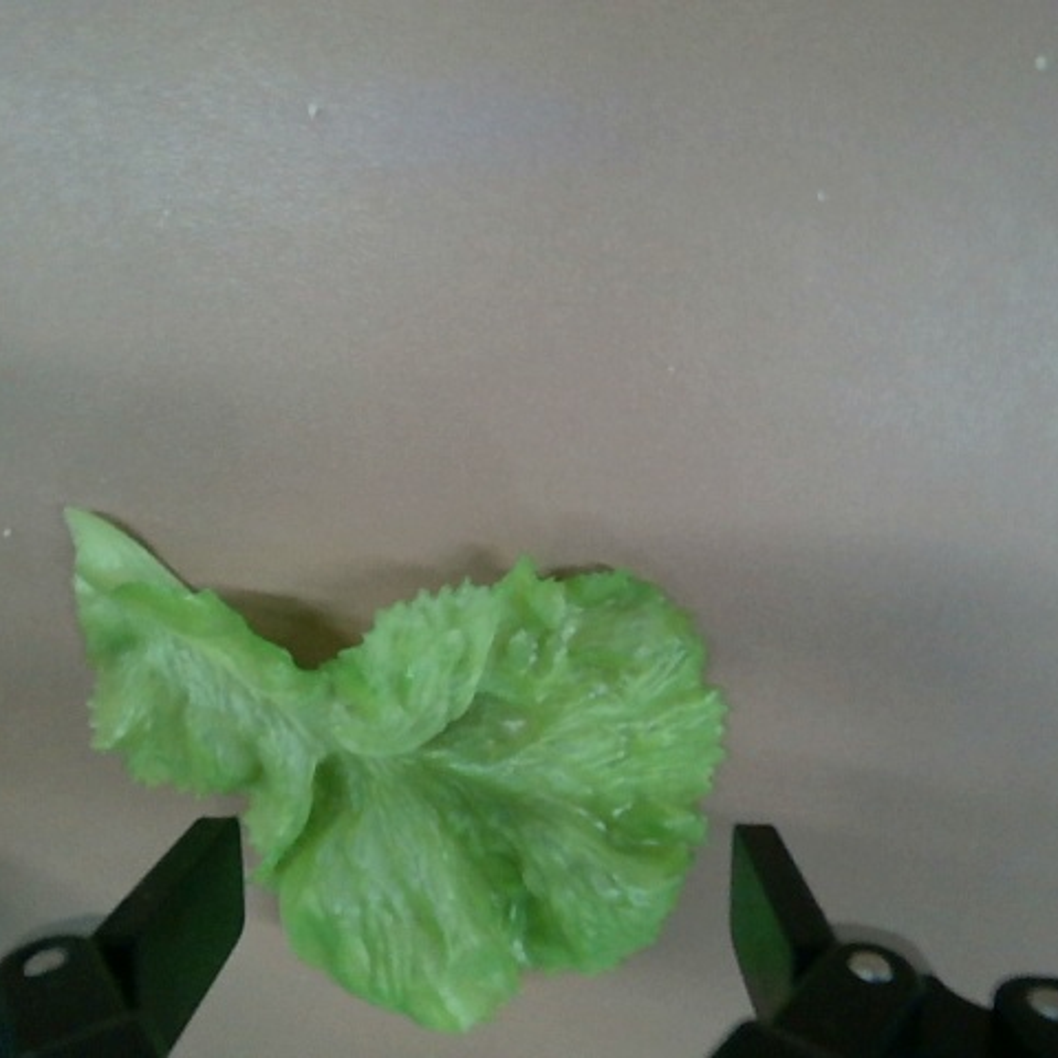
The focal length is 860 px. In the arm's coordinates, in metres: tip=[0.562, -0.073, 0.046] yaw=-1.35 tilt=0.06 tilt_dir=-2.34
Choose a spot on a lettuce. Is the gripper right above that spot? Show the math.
Lettuce: at (472, 792)
Going straight down, the gripper lands at: (496, 758)
Gap right in the picture ≈ -0.005 m
Gap up in the picture ≈ -0.010 m
Picture right, in the arm's axes = (cos(yaw), sin(yaw)) = (cos(-1.35), sin(-1.35)) = (0.219, -0.976)
Picture up, in the arm's axes = (-sin(yaw), cos(yaw)) = (0.976, 0.219)
Move = gap right × picture right + gap up × picture up = -0.005 × (0.219, -0.976) + (-0.010) × (0.976, 0.219) = (-0.011, 0.003) m
Goal = tip + move = (0.562, -0.073) + (-0.011, 0.003) = (0.551, -0.070) m
Distance to move = √((-0.011)² + 0.003²) = 0.011 m
Lined up (within 0.02 m)? 0.011 < 0.02, so yes
